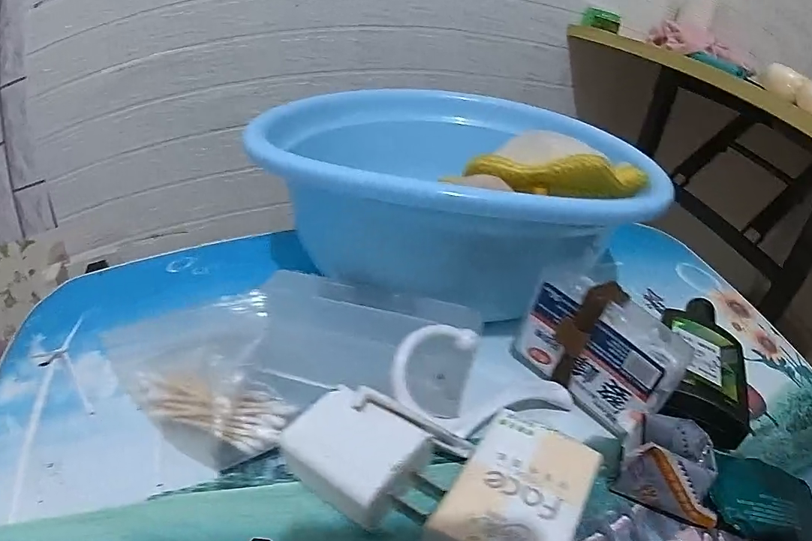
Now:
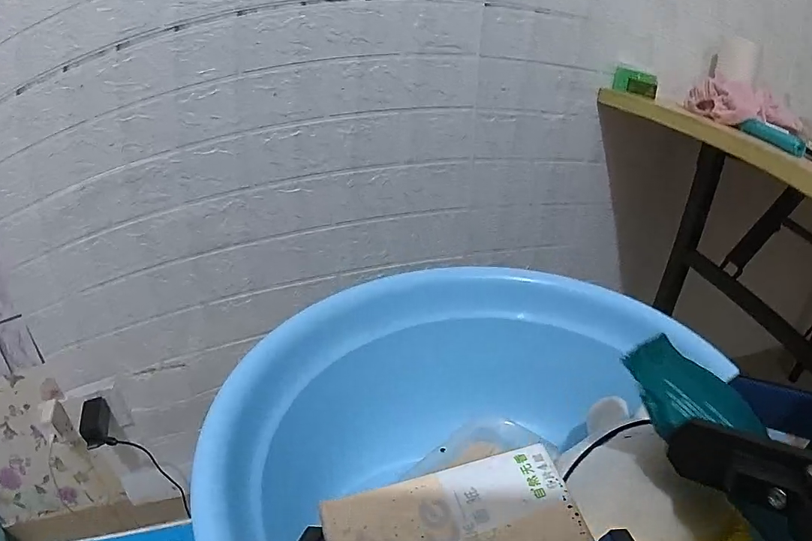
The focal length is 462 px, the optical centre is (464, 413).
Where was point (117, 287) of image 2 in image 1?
[138, 156]
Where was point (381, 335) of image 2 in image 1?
[374, 121]
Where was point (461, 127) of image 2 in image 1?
[448, 44]
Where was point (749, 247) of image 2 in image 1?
[697, 162]
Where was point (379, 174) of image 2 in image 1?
[376, 76]
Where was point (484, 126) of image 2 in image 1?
[468, 45]
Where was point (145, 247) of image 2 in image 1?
[169, 122]
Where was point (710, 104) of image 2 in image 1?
[664, 39]
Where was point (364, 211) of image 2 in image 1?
hidden
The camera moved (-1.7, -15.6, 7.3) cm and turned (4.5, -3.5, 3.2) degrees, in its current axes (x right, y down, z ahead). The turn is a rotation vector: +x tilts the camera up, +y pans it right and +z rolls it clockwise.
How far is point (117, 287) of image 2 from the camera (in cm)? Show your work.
Match in image 1: (138, 156)
Lens distortion: too large to triangulate
Depth: about 48.3 cm
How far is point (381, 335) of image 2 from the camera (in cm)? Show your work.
Match in image 1: (374, 121)
Lens distortion: too large to triangulate
Depth: about 25.1 cm
